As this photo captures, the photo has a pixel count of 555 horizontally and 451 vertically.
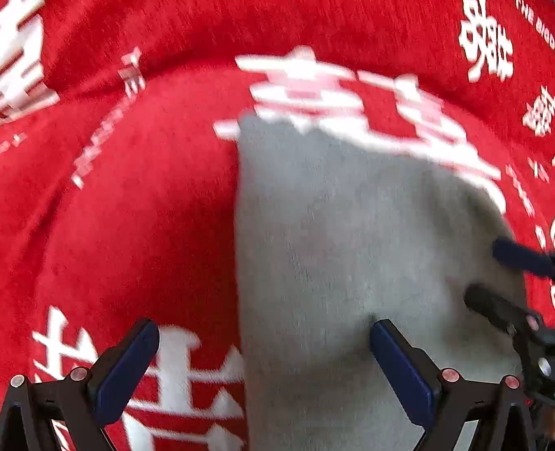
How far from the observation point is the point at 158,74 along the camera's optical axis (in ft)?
0.994

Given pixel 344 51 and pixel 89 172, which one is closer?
pixel 89 172

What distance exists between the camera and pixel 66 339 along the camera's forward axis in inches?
4.79

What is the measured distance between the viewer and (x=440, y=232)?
14.5 centimetres

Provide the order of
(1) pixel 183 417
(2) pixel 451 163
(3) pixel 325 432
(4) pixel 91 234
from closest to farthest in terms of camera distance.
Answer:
1. (3) pixel 325 432
2. (1) pixel 183 417
3. (4) pixel 91 234
4. (2) pixel 451 163

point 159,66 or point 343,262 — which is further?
point 159,66

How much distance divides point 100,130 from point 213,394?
320 millimetres

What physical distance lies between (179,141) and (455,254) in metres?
0.240

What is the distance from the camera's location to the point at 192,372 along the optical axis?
0.405 ft

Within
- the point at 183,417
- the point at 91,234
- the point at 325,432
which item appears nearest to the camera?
the point at 325,432

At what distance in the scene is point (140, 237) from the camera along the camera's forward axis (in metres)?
0.162

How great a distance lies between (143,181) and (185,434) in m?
0.191

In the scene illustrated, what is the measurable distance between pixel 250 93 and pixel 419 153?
201mm

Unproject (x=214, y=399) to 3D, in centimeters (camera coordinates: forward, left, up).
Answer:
(11.9, 3.5, -10.0)

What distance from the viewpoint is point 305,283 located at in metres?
0.113

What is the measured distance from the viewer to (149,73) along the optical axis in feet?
0.969

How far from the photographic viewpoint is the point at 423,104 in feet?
1.081

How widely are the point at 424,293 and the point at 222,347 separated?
119 mm

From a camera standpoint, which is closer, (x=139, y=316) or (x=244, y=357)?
(x=244, y=357)

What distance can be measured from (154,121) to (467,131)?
0.453m

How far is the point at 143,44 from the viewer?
0.248m

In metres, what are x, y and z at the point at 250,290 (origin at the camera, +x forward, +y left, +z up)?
(0.111, 0.012, -0.029)

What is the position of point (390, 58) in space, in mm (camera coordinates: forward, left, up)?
(300, -175, 258)
